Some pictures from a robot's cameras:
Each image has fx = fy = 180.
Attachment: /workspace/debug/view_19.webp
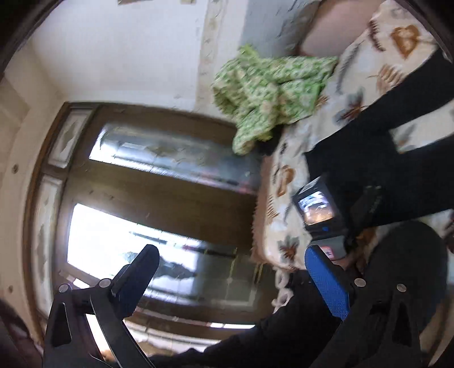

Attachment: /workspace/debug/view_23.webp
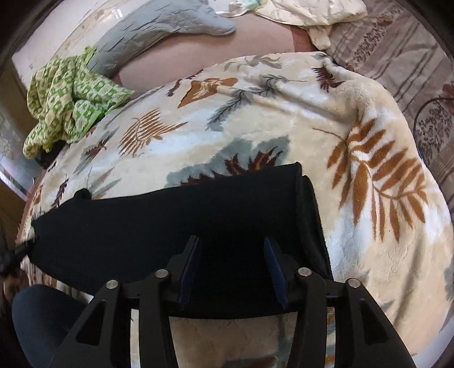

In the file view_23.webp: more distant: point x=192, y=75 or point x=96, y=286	point x=192, y=75
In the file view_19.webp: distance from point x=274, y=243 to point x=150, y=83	1441 mm
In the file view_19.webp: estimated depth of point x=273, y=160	845 mm
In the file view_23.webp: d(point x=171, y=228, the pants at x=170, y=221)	7 mm
